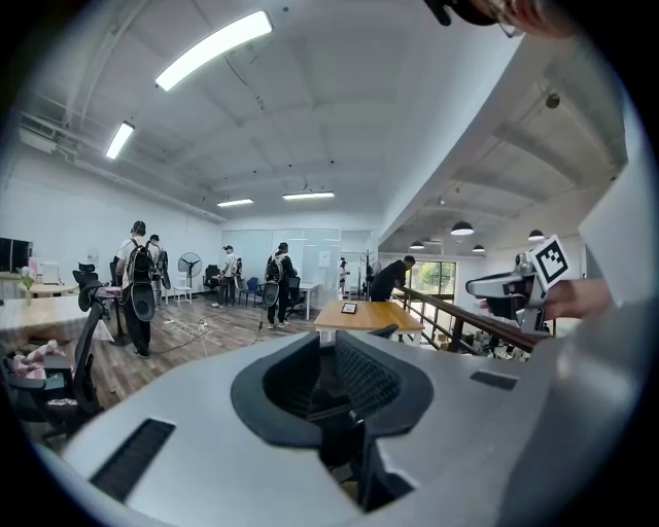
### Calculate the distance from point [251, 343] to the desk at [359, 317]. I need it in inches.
70.4 inches

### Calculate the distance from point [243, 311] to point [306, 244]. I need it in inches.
98.8 inches

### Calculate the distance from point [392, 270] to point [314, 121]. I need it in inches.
114.9 inches

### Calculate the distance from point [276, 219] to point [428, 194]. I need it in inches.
166.6 inches

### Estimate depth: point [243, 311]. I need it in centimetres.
352.4 centimetres

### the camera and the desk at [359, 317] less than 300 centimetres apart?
Yes

